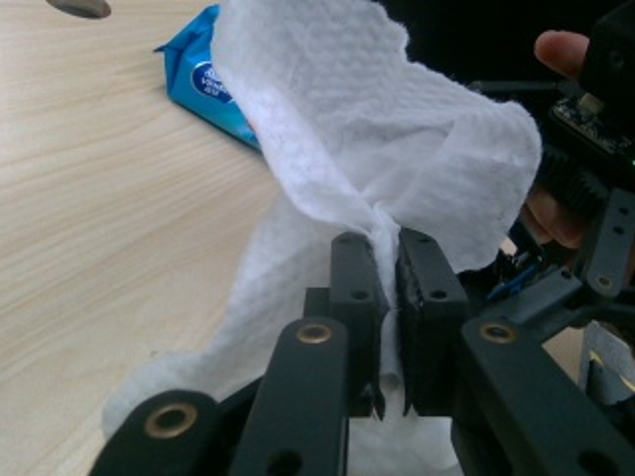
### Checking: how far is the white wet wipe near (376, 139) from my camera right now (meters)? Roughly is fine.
approx. 0.12 m

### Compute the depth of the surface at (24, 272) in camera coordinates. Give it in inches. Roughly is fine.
approx. 8 in

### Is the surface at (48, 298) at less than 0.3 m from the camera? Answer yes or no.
yes

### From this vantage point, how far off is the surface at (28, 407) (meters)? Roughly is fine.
approx. 0.18 m

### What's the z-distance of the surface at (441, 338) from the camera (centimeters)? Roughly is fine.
approx. 7 cm

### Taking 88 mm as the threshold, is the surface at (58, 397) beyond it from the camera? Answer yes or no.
yes

